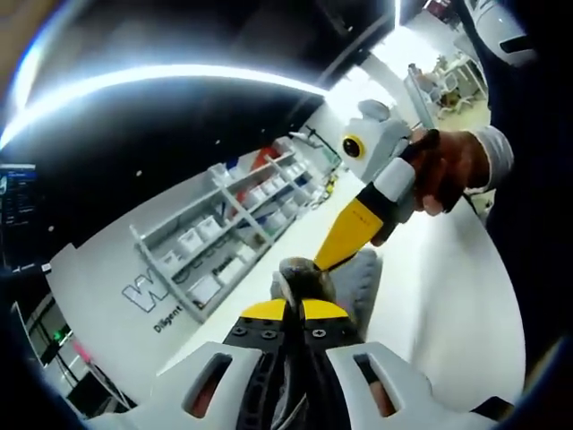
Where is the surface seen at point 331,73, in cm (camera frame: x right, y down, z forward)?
(116.7, -389.1, 412.8)

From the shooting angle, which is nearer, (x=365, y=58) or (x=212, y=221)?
(x=212, y=221)

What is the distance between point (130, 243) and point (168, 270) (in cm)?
94.2

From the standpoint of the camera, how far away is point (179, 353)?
0.63 m

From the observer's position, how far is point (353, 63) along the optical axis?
413.3cm

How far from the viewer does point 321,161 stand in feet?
18.03

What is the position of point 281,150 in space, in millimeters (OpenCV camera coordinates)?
(-223, -1740, 5033)

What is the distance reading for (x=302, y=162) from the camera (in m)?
4.95

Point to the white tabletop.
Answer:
(448, 305)

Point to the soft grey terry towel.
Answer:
(358,282)

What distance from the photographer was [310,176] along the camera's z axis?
5070 mm

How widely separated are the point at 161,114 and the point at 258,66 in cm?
168.0

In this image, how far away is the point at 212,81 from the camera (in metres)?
2.01

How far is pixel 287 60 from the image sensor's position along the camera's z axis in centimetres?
265.3

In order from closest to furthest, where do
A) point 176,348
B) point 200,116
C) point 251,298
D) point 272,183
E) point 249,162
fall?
point 251,298, point 176,348, point 200,116, point 272,183, point 249,162

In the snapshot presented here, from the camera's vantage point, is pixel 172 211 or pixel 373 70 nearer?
pixel 172 211

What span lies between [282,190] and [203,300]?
2.95m

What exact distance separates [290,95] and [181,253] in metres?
3.98

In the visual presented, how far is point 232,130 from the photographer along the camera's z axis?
335.9cm
